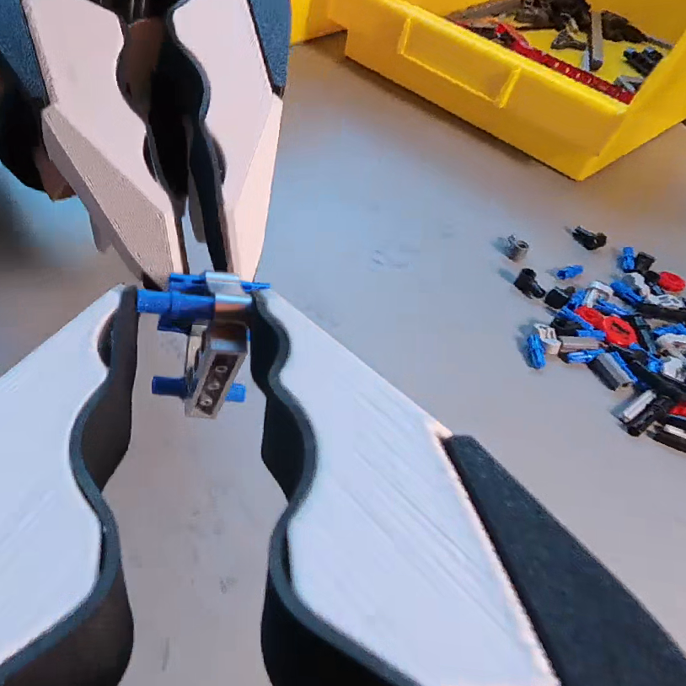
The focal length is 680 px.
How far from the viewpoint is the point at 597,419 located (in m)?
0.30

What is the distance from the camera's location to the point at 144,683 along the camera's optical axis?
17.8 cm

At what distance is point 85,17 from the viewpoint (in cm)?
17.9

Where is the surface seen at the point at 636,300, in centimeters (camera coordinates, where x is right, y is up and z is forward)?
(13.0, 1.9, 36.0)

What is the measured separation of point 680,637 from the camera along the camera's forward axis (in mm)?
239

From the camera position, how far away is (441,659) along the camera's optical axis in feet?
0.23

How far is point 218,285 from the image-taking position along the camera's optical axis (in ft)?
0.49

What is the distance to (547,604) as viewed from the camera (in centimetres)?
7.7

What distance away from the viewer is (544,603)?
7.7 centimetres

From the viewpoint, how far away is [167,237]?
159 millimetres
